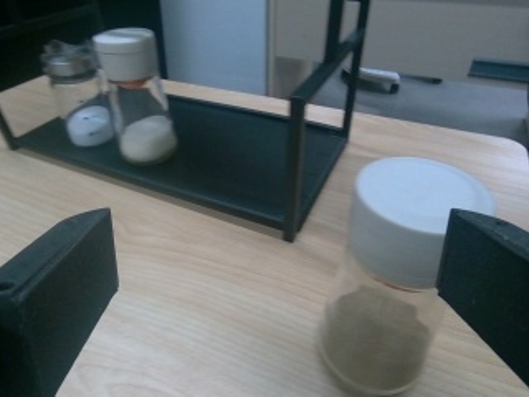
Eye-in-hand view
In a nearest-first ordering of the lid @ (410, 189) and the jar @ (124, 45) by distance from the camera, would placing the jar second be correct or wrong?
correct
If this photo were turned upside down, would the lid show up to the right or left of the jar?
left
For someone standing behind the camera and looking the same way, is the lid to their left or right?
right
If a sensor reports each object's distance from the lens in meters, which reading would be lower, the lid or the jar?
the lid
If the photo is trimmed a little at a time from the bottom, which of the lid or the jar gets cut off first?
the lid
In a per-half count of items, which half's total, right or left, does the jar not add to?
right
